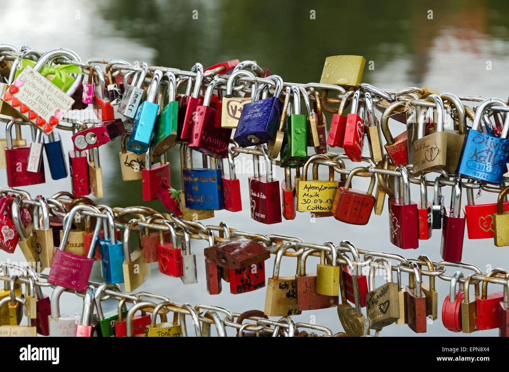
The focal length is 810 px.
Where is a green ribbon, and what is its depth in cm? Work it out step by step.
Location: (56, 71)
Opposite edges: (20, 66), (82, 74)
Size in pixels = √((82 − 20)² + (74 − 66)²) = 63 px
Real size ≈ 5.4 cm
Depth = focal length × real size ÷ size in pixels = 810 × 5.4 ÷ 63 = 69.4 cm
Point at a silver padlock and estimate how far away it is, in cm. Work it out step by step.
Location: (188, 262)
Opposite edges: (185, 230), (190, 283)
Size in pixels = √((190 − 185)² + (283 − 230)²) = 53 px
Real size ≈ 4.9 cm
Depth = focal length × real size ÷ size in pixels = 810 × 4.9 ÷ 53 = 74.9 cm
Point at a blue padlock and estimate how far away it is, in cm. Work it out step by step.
Location: (145, 118)
Opposite edges: (135, 153), (159, 69)
Size in pixels = √((159 − 135)² + (153 − 69)²) = 87 px
Real size ≈ 7.2 cm
Depth = focal length × real size ÷ size in pixels = 810 × 7.2 ÷ 87 = 67.0 cm
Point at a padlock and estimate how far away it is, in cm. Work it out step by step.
Location: (73, 262)
Opposite edges: (66, 286), (85, 205)
Size in pixels = √((85 − 66)² + (286 − 205)²) = 83 px
Real size ≈ 7.7 cm
Depth = focal length × real size ÷ size in pixels = 810 × 7.7 ÷ 83 = 75.1 cm
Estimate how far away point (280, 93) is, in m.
0.667
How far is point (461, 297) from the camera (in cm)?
67.5
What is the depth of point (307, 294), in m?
0.718
